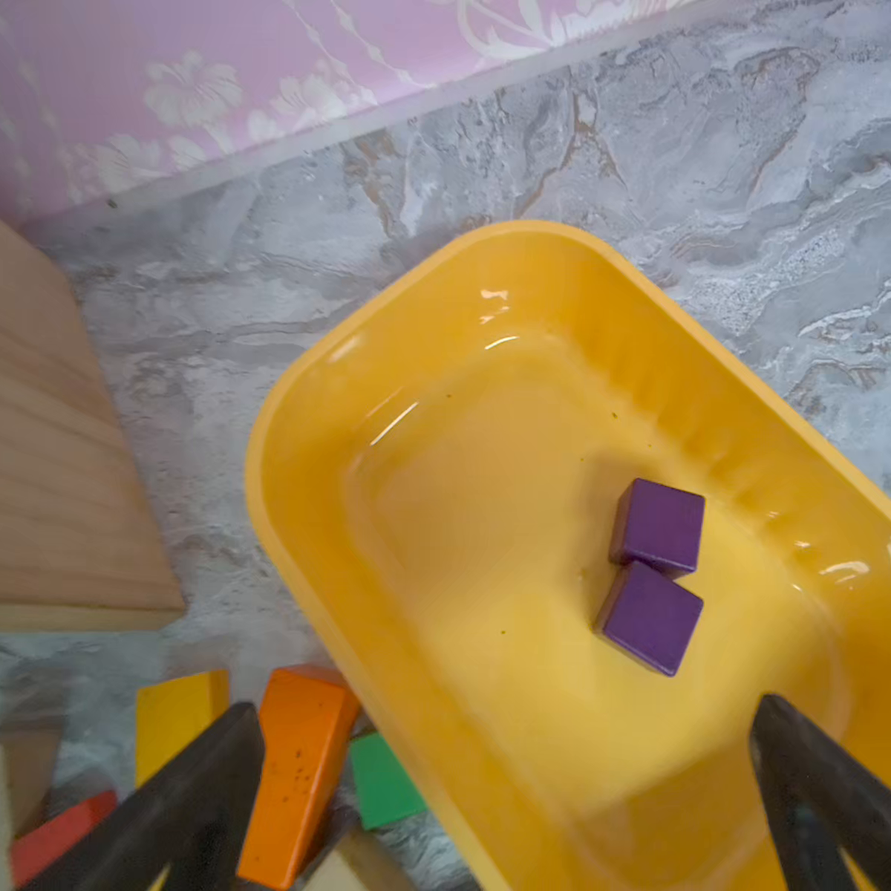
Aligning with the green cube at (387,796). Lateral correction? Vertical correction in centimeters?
Left by 4.4 cm and down by 10.4 cm.

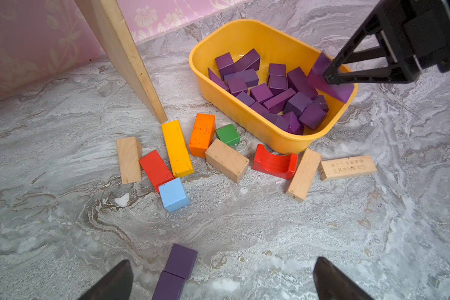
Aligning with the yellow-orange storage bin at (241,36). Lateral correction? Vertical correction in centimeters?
Right by 3.4 cm and up by 12.9 cm.

